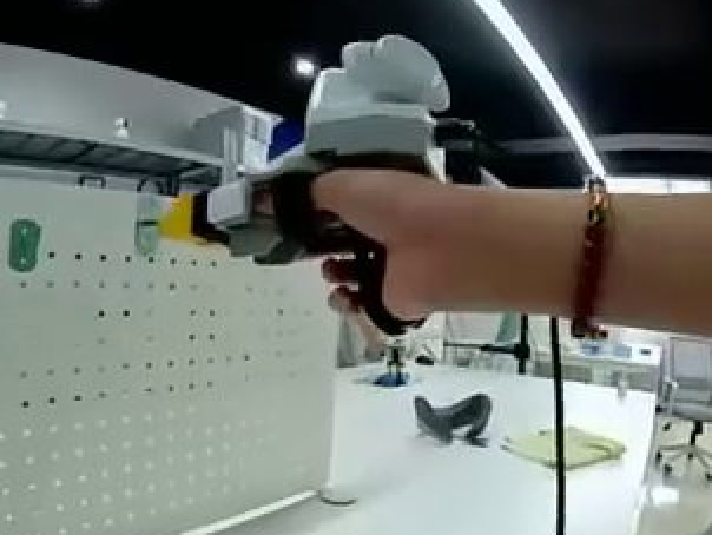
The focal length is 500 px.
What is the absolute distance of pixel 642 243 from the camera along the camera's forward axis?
174 mm

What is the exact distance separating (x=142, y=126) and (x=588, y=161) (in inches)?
172.33

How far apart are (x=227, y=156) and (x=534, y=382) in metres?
2.07

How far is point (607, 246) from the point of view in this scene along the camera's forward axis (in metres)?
0.18

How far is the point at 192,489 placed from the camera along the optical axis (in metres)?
0.48

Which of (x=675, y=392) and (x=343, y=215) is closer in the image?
(x=343, y=215)

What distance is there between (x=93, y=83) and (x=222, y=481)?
3.06 m

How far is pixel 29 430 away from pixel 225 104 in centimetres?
371.1

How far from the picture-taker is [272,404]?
581mm

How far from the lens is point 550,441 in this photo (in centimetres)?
95.1

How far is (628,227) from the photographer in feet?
0.58

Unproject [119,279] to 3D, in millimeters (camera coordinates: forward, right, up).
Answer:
(421, -215, -6)

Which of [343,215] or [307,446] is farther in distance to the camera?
[307,446]

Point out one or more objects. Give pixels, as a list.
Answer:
- cable (559, 524)

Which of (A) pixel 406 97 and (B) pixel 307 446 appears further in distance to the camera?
(B) pixel 307 446

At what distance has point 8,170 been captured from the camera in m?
2.22

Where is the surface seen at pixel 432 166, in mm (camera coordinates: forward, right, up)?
(259, 41, 54)

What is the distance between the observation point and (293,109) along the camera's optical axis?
4.28 m
